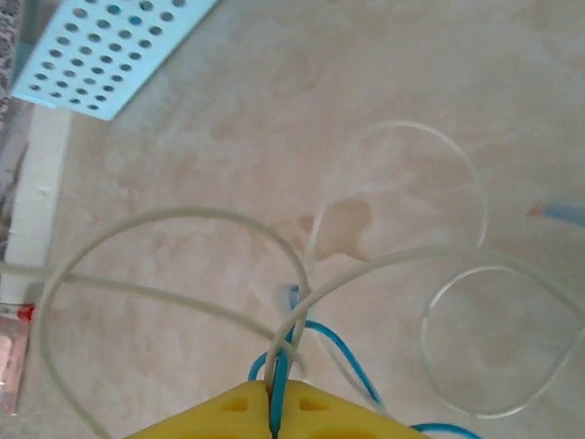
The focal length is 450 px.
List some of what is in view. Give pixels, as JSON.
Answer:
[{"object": "blue cable", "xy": [339, 342]}]

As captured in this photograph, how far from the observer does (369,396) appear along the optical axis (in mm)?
161

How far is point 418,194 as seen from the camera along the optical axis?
0.546 feet

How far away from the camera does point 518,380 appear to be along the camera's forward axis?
0.425 feet

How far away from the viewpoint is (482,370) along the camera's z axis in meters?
0.14

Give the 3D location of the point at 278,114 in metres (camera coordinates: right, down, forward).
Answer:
(-0.008, -0.054, 0.235)

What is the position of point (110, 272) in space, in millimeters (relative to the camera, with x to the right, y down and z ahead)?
(-140, 41, 337)

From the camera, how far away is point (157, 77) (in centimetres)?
35.5

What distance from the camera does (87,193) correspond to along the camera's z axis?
411mm

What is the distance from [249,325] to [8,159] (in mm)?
444

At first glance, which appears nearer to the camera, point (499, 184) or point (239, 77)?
point (499, 184)

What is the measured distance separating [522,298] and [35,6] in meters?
0.46

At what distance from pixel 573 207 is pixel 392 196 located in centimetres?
6.0

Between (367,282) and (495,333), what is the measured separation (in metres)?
0.05

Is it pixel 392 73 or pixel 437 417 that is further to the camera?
pixel 392 73

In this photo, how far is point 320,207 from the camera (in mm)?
199

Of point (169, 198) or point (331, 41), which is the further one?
point (169, 198)

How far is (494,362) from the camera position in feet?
0.44
